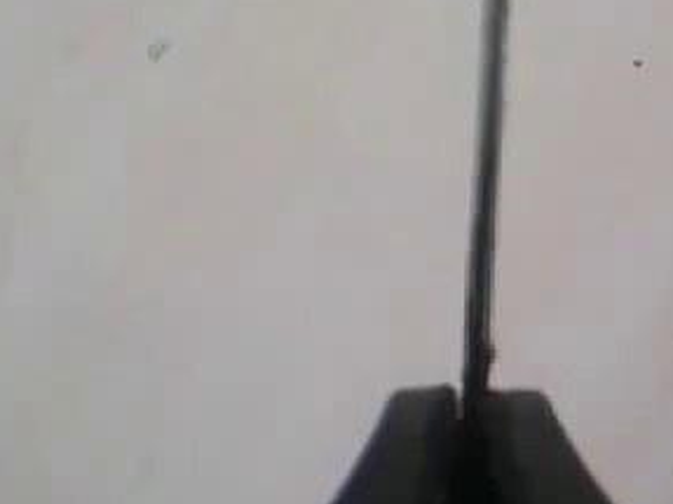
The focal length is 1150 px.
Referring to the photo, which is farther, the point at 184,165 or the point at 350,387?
the point at 350,387

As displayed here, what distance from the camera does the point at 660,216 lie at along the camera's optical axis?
267 millimetres

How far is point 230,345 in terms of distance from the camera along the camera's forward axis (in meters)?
0.249

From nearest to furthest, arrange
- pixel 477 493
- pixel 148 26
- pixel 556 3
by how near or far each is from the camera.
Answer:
pixel 477 493 < pixel 148 26 < pixel 556 3

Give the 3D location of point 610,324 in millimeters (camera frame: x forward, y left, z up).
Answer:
(275, -66, -18)

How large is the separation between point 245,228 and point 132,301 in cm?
2.6

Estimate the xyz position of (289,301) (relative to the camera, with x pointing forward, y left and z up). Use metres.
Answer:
(0.249, 0.010, -0.010)

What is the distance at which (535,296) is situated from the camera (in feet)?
0.873

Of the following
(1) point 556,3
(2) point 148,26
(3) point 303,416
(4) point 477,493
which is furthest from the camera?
(3) point 303,416

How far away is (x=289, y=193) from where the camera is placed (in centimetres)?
23.9

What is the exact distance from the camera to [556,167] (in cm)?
25.4

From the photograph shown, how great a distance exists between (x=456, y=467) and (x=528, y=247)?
0.166 m

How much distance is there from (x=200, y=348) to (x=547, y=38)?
0.098 m

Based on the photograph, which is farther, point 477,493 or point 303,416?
point 303,416

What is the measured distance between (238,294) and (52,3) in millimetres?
70

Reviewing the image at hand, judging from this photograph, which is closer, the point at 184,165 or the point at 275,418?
the point at 184,165

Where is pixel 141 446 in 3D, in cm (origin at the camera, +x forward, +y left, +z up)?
(25.2, 4.0, -4.0)

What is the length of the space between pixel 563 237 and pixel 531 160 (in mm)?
22

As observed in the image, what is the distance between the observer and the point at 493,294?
0.263 meters

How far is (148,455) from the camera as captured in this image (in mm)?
253

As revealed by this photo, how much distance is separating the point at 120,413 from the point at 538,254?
0.096 meters

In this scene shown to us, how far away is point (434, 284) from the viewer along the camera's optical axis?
0.257 metres

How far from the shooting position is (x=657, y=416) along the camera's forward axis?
29.0cm
